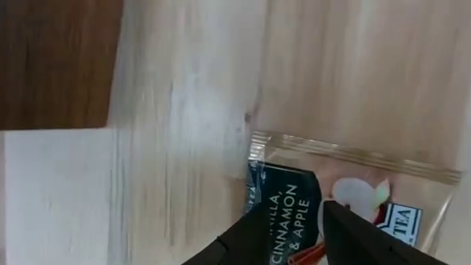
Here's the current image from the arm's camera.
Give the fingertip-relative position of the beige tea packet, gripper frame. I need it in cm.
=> right 0.3 cm, then up 1.5 cm, then forward 0.7 cm
